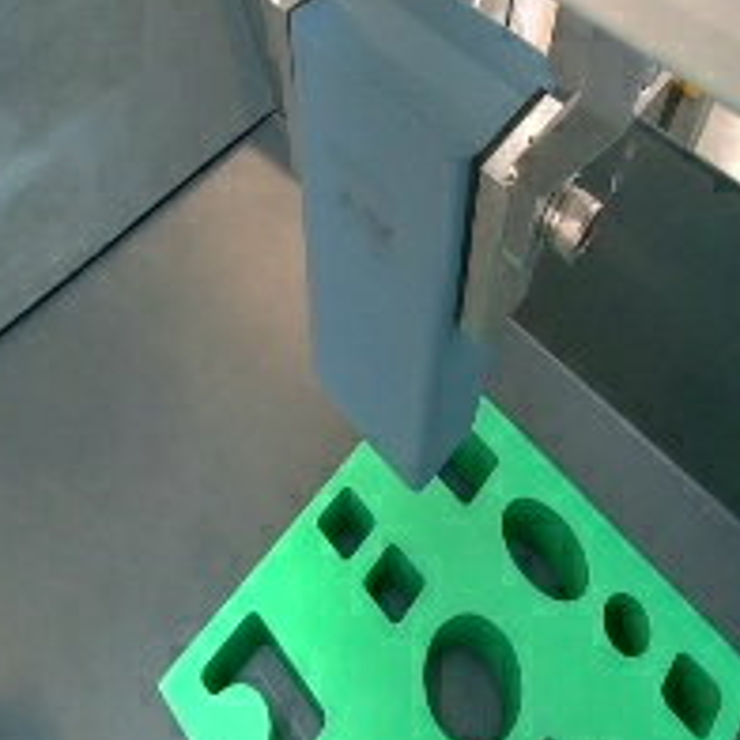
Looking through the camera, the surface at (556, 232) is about 11.0 centimetres away.
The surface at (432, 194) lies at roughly 11.4 centimetres from the camera.
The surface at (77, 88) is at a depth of 48.7 centimetres.
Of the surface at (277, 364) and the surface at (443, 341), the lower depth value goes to the surface at (443, 341).
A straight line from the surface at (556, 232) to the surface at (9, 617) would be 39.6 centimetres long.
